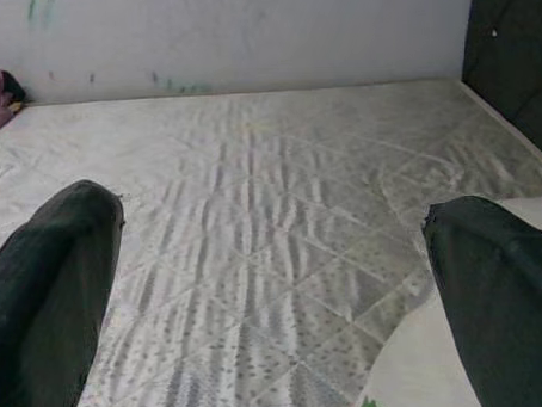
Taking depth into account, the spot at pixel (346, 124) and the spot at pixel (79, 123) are 673 millimeters apart.
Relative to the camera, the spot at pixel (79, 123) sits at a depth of 1211 millimeters.
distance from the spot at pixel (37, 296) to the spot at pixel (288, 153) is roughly 957 millimeters
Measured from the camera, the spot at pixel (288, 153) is 1010 millimeters away.
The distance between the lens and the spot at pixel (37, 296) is 62 millimeters.
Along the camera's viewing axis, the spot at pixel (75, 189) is 88 millimeters out.
